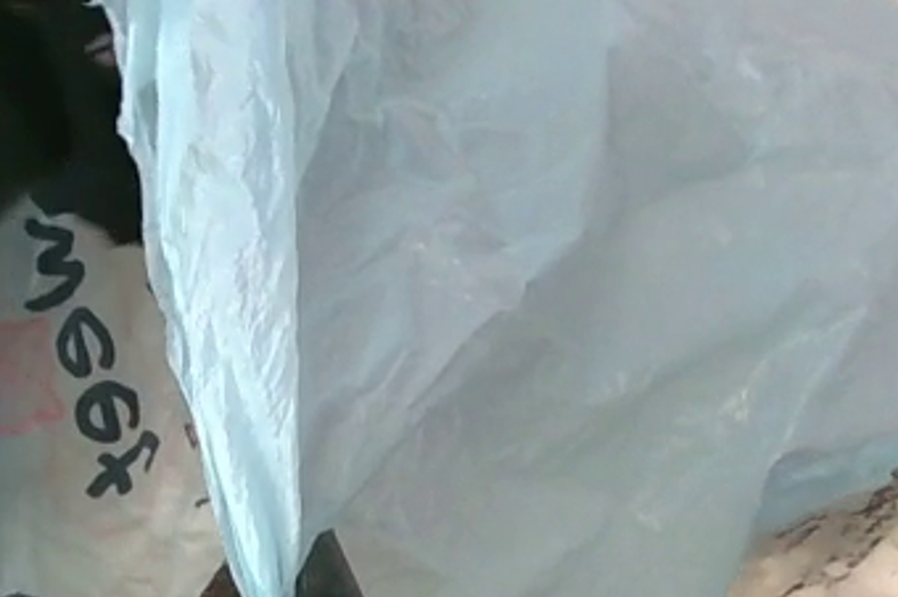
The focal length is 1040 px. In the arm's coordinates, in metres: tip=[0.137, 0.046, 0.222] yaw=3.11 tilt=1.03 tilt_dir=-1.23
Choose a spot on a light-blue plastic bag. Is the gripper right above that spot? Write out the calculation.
Light-blue plastic bag: pixel (600, 62)
Where the gripper would land: (471, 519)
Gap right in the image ≈ 0.024 m
Gap up in the image ≈ 0.090 m
Image right, in the arm's axes = (cos(yaw), sin(yaw)) = (cos(3.11), sin(3.11)) = (-1.000, 0.032)
Image up, in the arm's axes = (-sin(yaw), cos(yaw)) = (-0.032, -1.000)
Move = gap right × image right + gap up × image up = 0.024 × (-1.000, 0.032) + 0.090 × (-0.032, -1.000) = (-0.027, -0.089) m
Target = tip + move = (0.137, 0.046) + (-0.027, -0.089) = (0.110, -0.043) m
Length of the move = √((-0.027)² + (-0.089)²) = 0.093 m
Lined up (within 0.02 m)? 0.093 ≥ 0.02, so no
